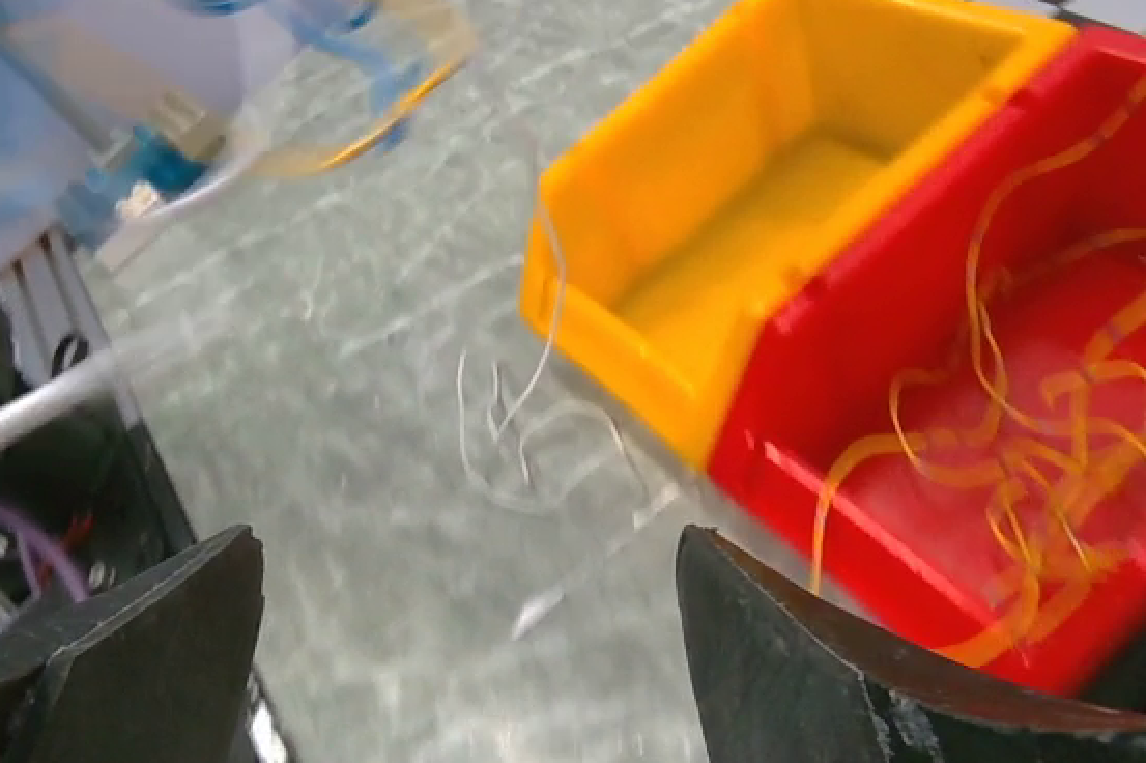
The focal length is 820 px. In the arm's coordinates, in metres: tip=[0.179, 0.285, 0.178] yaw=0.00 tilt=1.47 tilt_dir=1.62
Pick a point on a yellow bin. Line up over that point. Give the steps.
Yellow bin: pixel (711, 195)
Where the gripper would land: (697, 747)
Error right in the image ≈ 0.042 m
Error up in the image ≈ 0.236 m
Image right, in the arm's axes = (cos(yaw), sin(yaw)) = (cos(0.00), sin(0.00)) = (1.000, 0.000)
Image up, in the arm's axes = (-sin(yaw), cos(yaw)) = (0.000, 1.000)
Move = error right × image right + error up × image up = 0.042 × (1.000, 0.000) + 0.236 × (0.000, 1.000) = (0.042, 0.236) m
Goal = tip + move = (0.179, 0.285) + (0.042, 0.236) = (0.221, 0.521) m
Distance to move = √(0.042² + 0.236²) = 0.240 m
Lined up before moving (within 0.02 m)? 0.240 ≥ 0.02, so no
